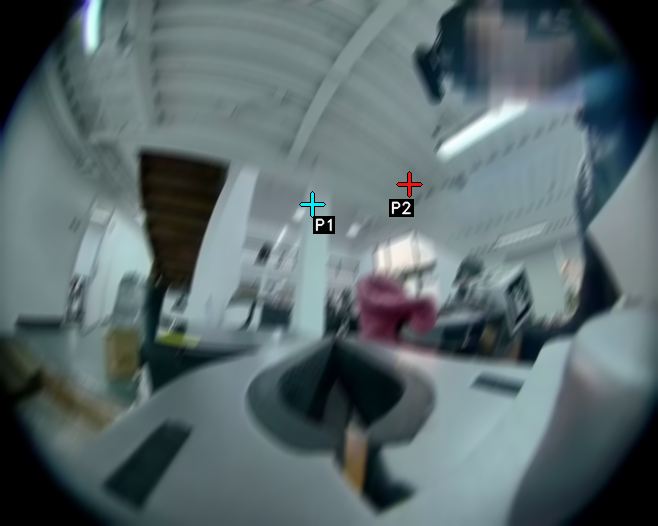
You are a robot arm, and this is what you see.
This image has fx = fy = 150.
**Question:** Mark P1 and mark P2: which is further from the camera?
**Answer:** mark P2

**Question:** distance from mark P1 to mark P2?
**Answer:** approx. 4.9 feet

